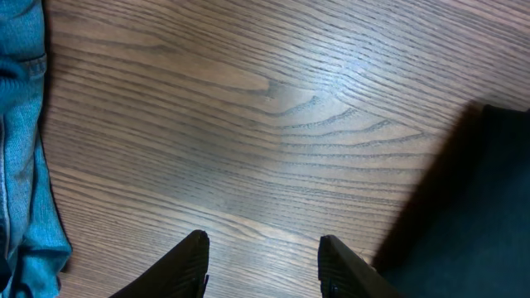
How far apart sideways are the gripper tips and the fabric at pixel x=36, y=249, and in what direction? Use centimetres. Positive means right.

-20.9

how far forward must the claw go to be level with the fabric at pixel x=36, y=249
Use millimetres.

107

